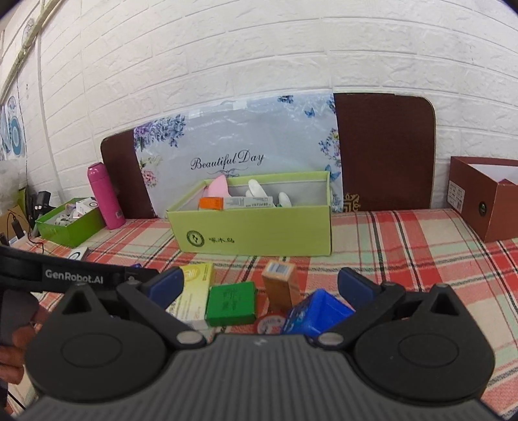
From this photo, how wide is the brown box at pixel column 279, row 275? Measure in mm. No need to be exact. 36mm
If I drew a straight line from the green box at pixel column 299, row 230 to the blue plastic box at pixel column 320, row 310, how long would it be? Measure in mm. No need to be exact. 161mm
Compute the depth of the green box at pixel column 299, row 230 in camera coordinates. Measure in mm. No need to be exact. 347mm
